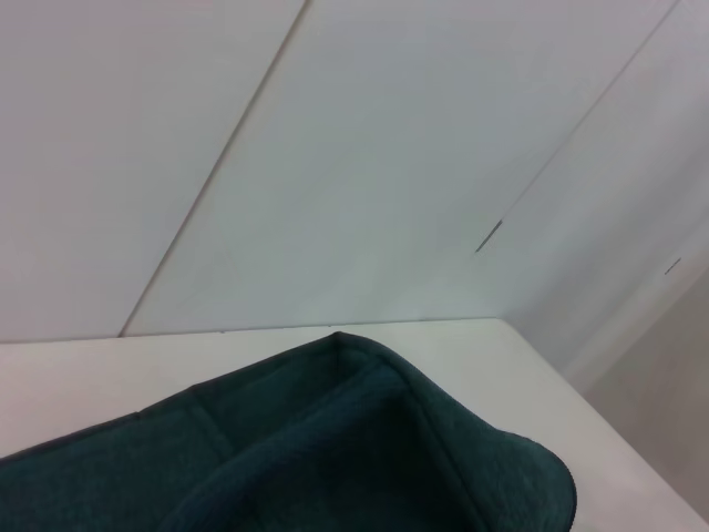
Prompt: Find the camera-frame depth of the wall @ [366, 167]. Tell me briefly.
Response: The picture puts the wall @ [366, 167] at a depth of 48.8cm.

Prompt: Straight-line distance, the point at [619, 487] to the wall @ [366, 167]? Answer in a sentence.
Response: In the real scene, the point at [619, 487] and the wall @ [366, 167] are separated by 47.8cm, point to point.

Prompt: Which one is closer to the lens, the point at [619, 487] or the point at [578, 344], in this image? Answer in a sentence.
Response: When the point at [619, 487] and the point at [578, 344] are compared by distance to the camera, the closer is the point at [619, 487].

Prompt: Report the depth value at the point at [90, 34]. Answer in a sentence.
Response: The camera sees the point at [90, 34] at a depth of 30.0cm.

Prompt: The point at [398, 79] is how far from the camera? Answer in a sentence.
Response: The distance from the camera to the point at [398, 79] is 44.0cm.

